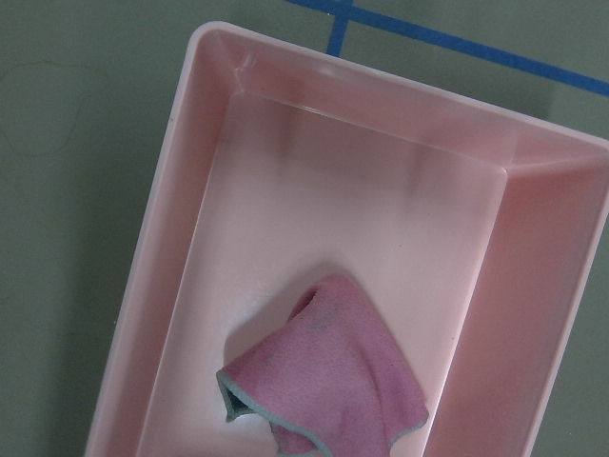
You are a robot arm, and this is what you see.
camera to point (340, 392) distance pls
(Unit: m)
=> 0.309 metres
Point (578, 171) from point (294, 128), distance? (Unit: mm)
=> 190 millimetres
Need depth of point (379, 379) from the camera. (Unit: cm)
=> 33.3 centimetres
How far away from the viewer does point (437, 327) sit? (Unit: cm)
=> 35.1 centimetres
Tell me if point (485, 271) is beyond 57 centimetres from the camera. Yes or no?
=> no
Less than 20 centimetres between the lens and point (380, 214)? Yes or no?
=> no
